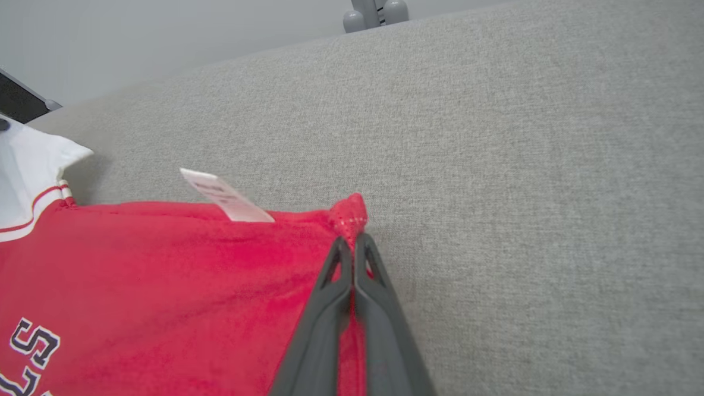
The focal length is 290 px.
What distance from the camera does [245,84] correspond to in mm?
268

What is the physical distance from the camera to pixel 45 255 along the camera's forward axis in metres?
0.206

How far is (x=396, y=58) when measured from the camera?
0.224m

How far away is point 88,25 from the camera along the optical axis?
0.589 m

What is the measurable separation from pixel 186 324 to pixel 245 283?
4.0 centimetres

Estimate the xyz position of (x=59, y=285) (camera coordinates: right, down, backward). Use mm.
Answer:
(-204, 61, -190)

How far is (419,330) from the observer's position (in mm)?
119

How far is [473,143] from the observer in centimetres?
16.0

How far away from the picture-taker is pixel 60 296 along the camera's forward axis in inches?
7.30

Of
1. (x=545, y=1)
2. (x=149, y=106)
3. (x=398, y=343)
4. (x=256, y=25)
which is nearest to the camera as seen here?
(x=398, y=343)

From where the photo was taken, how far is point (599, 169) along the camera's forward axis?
134 mm

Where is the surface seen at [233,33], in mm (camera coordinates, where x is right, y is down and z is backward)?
(-224, -311, -564)

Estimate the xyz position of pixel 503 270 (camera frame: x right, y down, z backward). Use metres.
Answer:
(0.064, 0.031, -0.123)

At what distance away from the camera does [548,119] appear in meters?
0.156

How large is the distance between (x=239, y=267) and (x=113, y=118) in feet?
0.948

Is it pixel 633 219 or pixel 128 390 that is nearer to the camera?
pixel 633 219

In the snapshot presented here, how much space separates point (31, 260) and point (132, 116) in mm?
167

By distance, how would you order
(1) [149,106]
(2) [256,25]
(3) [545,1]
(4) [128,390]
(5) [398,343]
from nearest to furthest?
(5) [398,343], (4) [128,390], (3) [545,1], (1) [149,106], (2) [256,25]

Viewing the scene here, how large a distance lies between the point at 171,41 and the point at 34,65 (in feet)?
1.461

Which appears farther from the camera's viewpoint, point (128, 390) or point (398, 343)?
point (128, 390)

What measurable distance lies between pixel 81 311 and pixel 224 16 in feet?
1.782

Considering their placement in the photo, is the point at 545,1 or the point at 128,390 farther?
the point at 545,1

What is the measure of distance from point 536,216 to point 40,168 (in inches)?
14.37
